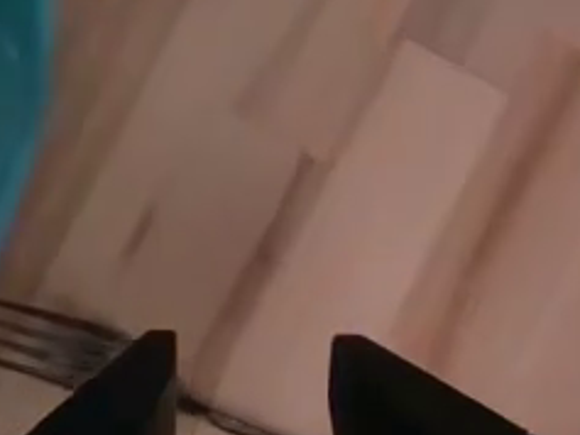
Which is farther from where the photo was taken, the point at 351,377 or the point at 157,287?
the point at 157,287

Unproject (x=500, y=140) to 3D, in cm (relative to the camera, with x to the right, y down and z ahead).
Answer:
(7.1, -2.6, 28.3)

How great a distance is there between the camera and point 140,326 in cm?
26.5

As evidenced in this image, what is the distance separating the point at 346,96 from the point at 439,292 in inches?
2.93

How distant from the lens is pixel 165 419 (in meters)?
0.088

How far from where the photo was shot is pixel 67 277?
0.855ft

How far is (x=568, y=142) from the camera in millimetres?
286

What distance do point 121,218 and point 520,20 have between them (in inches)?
5.98

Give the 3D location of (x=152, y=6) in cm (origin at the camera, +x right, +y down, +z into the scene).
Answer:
(-4.7, -7.1, 26.4)

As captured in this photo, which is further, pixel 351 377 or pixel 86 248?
pixel 86 248

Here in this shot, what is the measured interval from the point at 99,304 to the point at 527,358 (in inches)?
5.88

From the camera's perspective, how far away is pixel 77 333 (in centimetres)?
26.0

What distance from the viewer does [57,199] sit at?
0.260 metres

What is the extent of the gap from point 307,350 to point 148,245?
0.065m

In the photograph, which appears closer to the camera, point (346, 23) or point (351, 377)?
point (351, 377)

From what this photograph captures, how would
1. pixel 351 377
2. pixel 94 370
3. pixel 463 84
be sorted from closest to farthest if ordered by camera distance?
pixel 351 377 → pixel 94 370 → pixel 463 84

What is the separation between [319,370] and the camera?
27.4 cm

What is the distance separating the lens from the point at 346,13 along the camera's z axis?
274 millimetres

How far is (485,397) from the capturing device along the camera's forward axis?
283mm

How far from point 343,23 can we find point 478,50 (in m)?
0.047

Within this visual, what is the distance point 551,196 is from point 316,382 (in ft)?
0.339

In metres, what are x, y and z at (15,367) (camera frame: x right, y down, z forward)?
(-0.092, 0.051, 0.256)

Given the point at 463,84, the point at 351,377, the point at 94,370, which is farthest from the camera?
the point at 463,84
